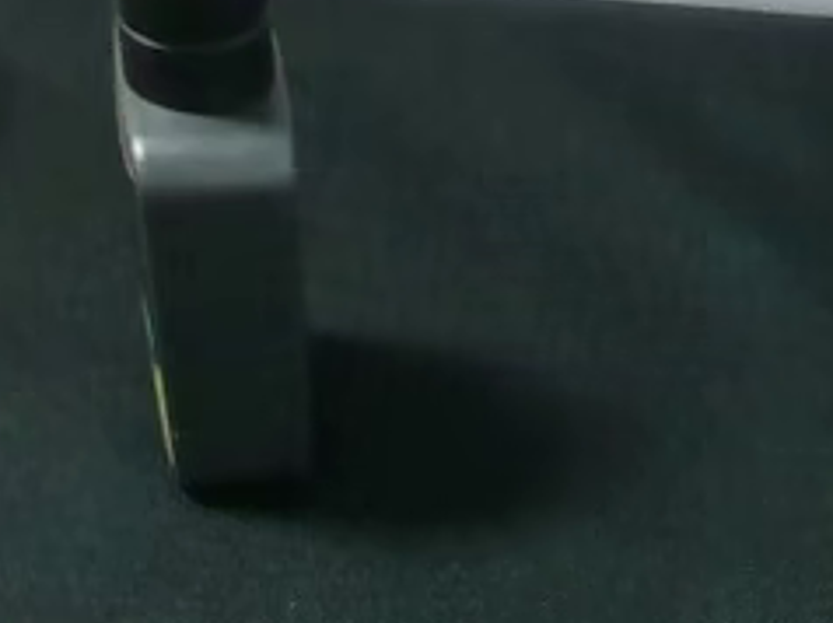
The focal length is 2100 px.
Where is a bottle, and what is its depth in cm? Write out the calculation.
Pixel: (204, 124)
Opposite edges: (139, 188), (295, 171)
Apparent span = √((295 - 139)² + (188 - 171)²) = 157 px
True span ≈ 3.3 cm
Depth = focal length · true span / apparent span = 2100 · 3.3 / 157 = 44.1 cm
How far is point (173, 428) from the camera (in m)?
0.499
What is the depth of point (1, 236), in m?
0.578
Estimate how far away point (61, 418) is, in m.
0.533
